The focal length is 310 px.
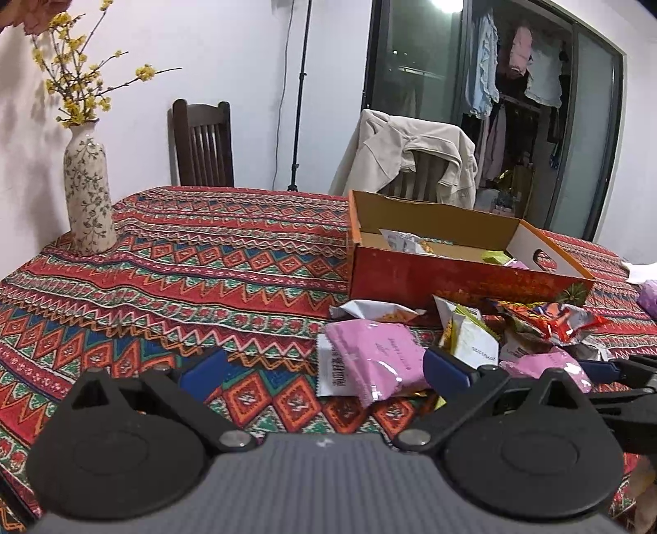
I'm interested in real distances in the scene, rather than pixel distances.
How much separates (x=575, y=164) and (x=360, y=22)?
2.023m

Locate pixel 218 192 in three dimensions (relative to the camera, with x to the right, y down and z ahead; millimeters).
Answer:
(-244, -188, 657)

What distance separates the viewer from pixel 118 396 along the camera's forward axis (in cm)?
6.6

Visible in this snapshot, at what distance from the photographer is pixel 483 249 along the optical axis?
51.0 cm

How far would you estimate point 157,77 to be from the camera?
57.2 cm

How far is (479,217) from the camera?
48.3 cm

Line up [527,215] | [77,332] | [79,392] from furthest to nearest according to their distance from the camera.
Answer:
[527,215], [77,332], [79,392]

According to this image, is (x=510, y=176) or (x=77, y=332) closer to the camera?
(x=77, y=332)

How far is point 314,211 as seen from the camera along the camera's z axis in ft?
1.923

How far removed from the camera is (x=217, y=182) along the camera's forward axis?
3.380 feet

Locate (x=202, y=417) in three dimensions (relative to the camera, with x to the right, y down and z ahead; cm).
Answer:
(-3.0, 3.6, 6.6)

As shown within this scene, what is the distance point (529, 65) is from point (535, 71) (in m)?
0.092

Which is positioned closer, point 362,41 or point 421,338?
point 421,338

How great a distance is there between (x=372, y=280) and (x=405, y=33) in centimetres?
210.7

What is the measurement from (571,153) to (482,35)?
1.243 meters

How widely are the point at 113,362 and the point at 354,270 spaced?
239 mm

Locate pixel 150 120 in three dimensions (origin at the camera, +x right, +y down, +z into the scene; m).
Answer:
(-0.436, -0.384, 0.606)

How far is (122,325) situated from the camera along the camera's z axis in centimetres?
24.2

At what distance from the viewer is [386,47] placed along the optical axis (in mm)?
1576

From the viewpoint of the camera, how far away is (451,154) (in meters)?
1.098

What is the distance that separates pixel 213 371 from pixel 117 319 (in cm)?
21.0

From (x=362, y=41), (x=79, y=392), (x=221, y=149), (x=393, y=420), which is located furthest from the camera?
(x=362, y=41)

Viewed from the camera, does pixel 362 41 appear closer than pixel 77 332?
No
